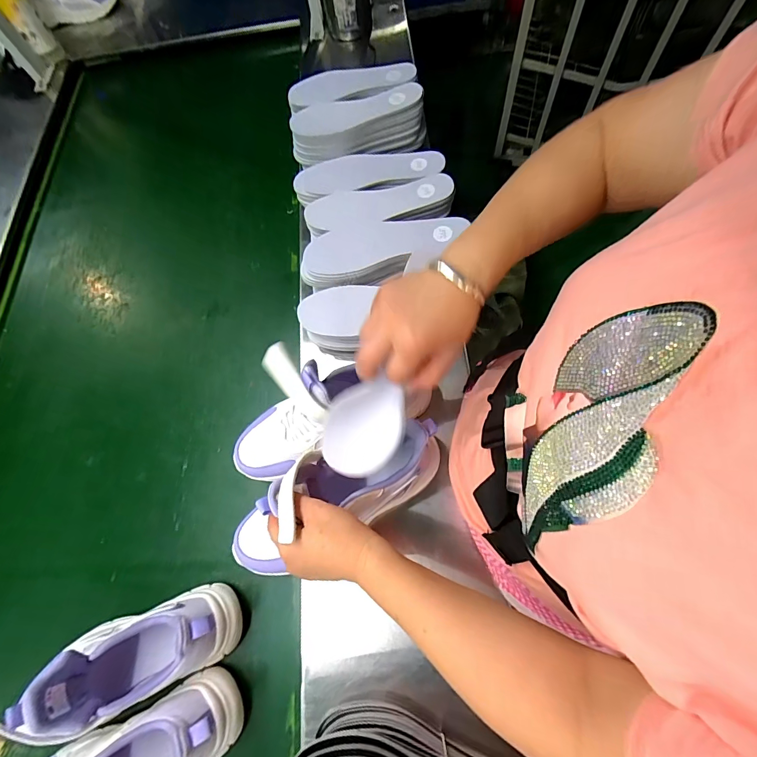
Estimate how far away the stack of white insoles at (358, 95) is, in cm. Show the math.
Opposite edges: (290, 116), (417, 99)
Real size: about 22.0 cm
Size in the image = sqrt((417 - 290)^2 + (116 - 99)^2) = 128 px
Focal length: about 380 px
Distance from the camera = focal length * real size / size in the image = 380 * 22.0 / 128 = 65.3 cm
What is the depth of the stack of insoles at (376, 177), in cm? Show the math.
Opposite edges: (293, 189), (443, 155)
Real size: about 25.4 cm
Size in the image = sqrt((443 - 293)^2 + (189 - 155)^2) = 154 px
Distance from the camera = focal length * real size / size in the image = 380 * 25.4 / 154 = 62.7 cm
